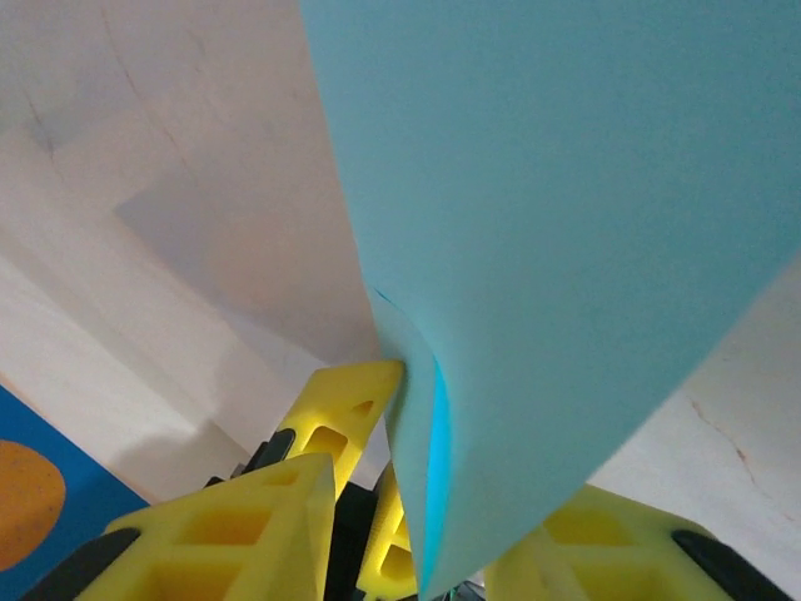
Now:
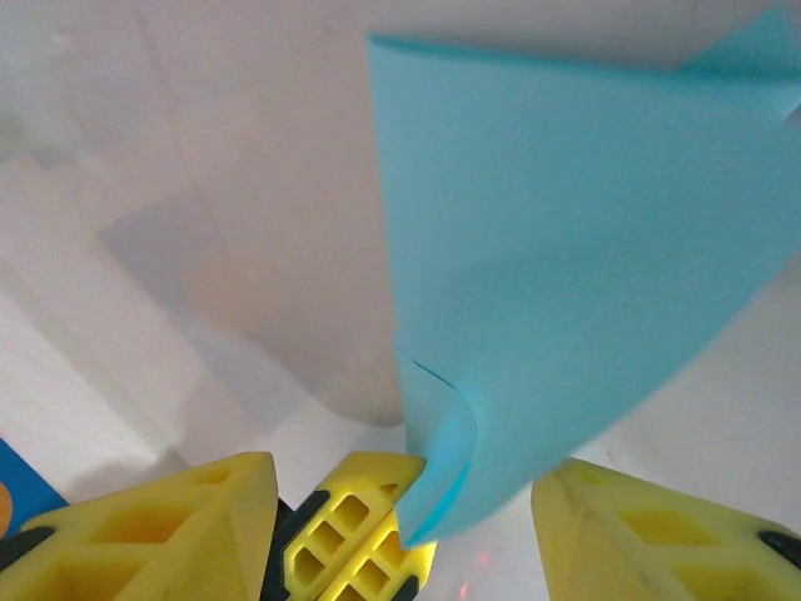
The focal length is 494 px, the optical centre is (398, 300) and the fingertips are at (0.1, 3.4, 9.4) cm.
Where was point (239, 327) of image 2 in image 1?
[256, 302]
